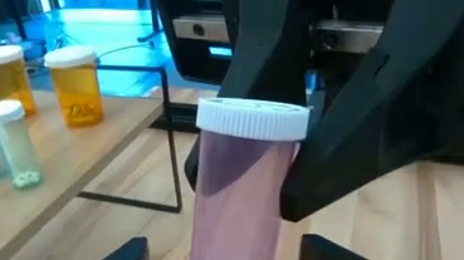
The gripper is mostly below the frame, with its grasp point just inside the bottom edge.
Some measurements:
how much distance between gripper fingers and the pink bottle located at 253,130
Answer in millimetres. 39 mm
